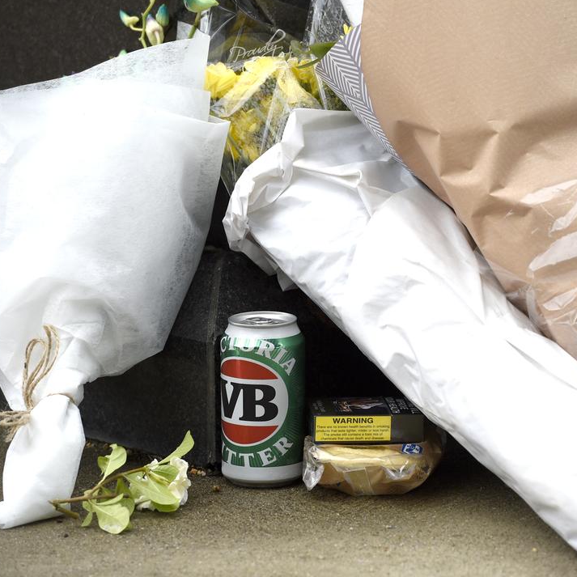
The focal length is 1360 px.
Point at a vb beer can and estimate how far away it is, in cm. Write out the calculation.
Location: (263, 398)
Edges: (263, 311), (263, 485)
Span in pixels = 485 - 311 = 174 px
True span ~ 13.3 cm
Depth = focal length * true span / span in pixels = 1360 * 13.3 / 174 = 104.0 cm
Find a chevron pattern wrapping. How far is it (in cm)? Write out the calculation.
Location: (353, 83)
Edges: (334, 45), (399, 161)
Span in pixels = sqrt((399 - 334)**2 + (161 - 45)**2) = 133 px
True span ~ 10.0 cm
Depth = focal length * true span / span in pixels = 1360 * 10.0 / 133 = 102.3 cm
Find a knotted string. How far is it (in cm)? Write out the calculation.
Location: (30, 381)
Edges: (4, 439), (55, 328)
Span in pixels = sqrt((55 - 4)**2 + (439 - 328)**2) = 122 px
True span ~ 8.9 cm
Depth = focal length * true span / span in pixels = 1360 * 8.9 / 122 = 99.2 cm
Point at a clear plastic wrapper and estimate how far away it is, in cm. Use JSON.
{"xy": [256, 74], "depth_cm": 110.1}
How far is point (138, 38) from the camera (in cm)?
119.5
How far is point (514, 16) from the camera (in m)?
0.953
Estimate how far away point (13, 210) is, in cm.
101.2
